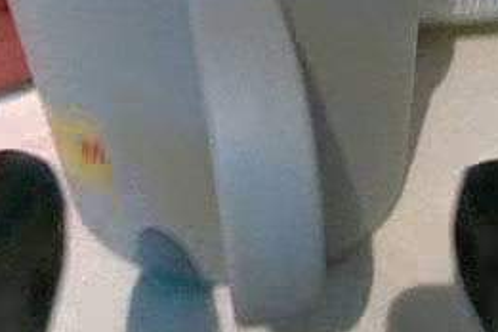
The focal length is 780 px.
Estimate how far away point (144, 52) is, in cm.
11.5
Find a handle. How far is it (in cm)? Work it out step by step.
Location: (256, 113)
Edges: (210, 154), (314, 139)
Size in pixels = √((314 − 210)² + (154 − 139)²) = 105 px
Physical size ≈ 1.3 cm
Depth = focal length × physical size / size in pixels = 780 × 1.3 / 105 = 9.7 cm
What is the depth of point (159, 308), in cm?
14.8
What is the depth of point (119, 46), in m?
0.117
